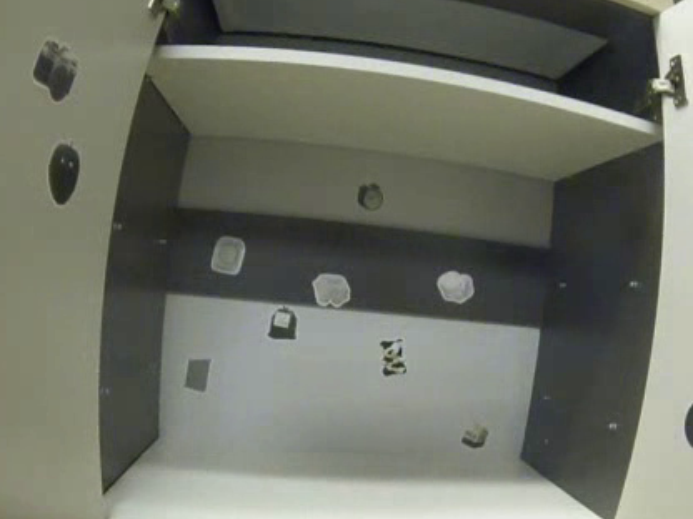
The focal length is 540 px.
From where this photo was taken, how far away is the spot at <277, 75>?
Approximately 17.6 inches
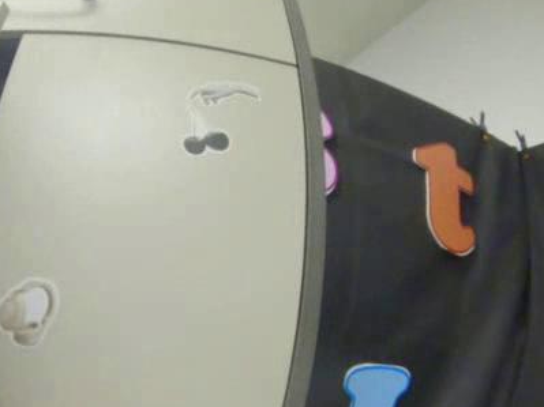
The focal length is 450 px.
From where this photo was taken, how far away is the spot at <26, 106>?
Approximately 12.3 inches
